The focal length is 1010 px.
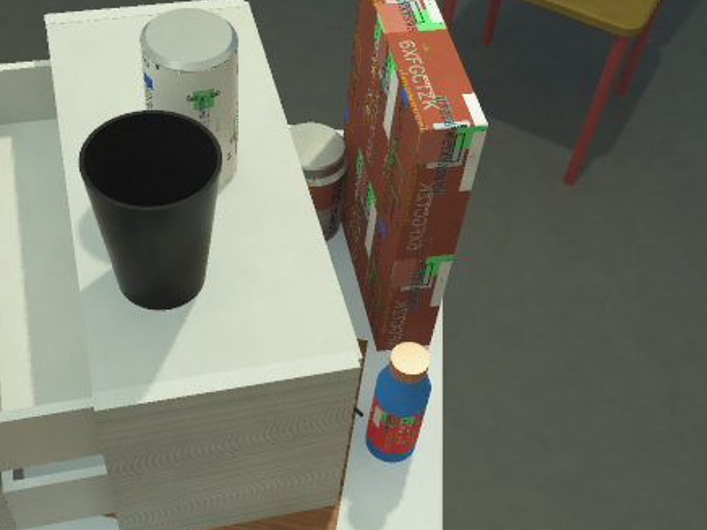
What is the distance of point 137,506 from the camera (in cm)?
73.7

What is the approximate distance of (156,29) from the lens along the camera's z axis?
0.680m

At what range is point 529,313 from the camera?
85.35 inches

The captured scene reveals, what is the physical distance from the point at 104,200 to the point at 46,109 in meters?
0.363

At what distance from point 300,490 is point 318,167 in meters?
0.295

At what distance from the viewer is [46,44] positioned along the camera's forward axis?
258.8 cm

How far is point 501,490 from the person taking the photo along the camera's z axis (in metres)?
1.889

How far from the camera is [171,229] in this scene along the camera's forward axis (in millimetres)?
608

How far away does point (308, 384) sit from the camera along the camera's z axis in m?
0.668

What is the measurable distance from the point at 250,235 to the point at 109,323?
0.124m

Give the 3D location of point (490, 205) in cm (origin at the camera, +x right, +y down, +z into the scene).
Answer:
(31.8, -13.9, 236.4)

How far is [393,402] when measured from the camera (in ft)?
2.575

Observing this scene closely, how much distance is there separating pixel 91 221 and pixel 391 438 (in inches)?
11.68

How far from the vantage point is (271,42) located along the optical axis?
8.765ft

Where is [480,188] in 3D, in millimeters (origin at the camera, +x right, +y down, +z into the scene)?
(299, -179, 2395)

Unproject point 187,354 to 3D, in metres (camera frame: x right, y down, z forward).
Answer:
(-0.110, 0.059, 0.661)
